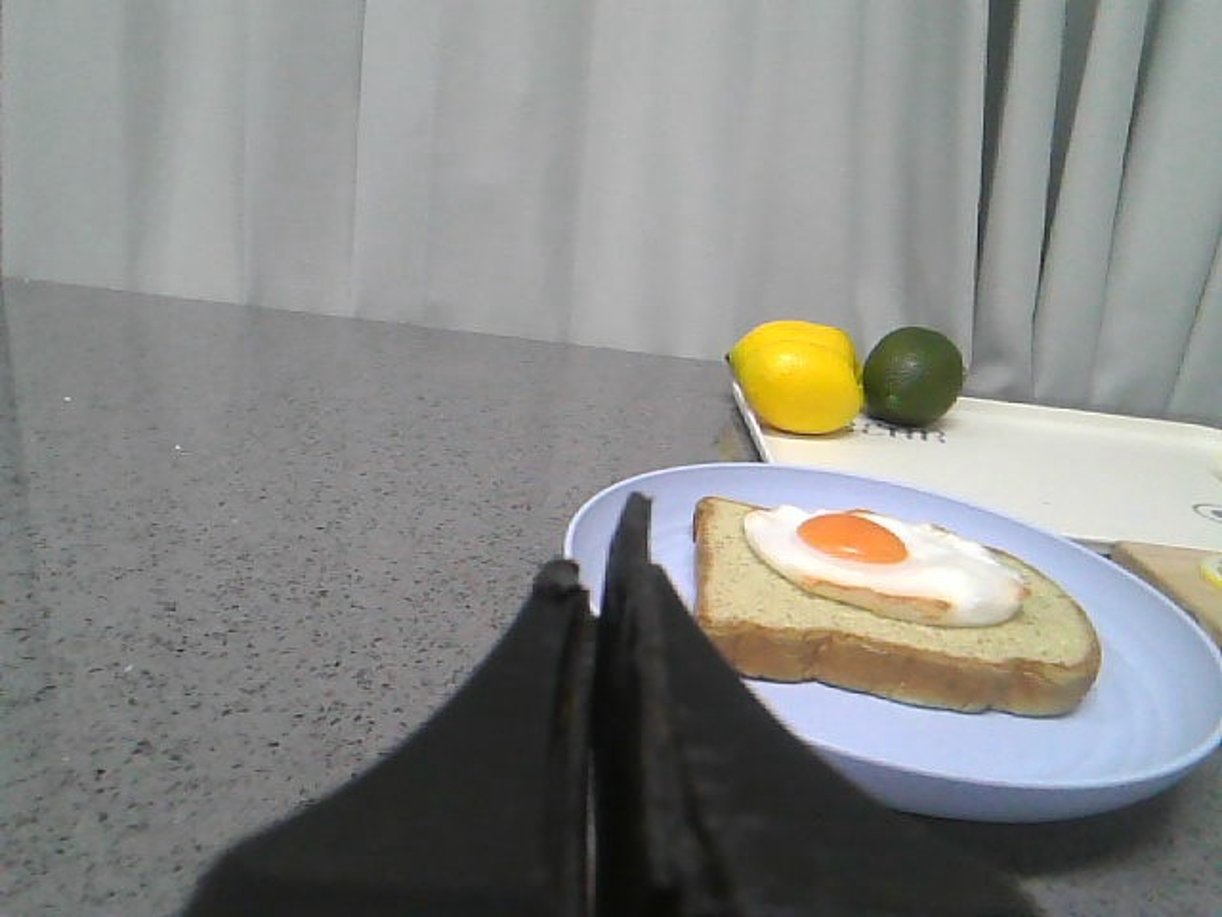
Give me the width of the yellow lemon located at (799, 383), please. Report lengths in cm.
7.4 centimeters.

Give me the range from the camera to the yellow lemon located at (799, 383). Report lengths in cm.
57.7 centimeters.

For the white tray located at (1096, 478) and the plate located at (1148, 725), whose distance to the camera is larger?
The white tray.

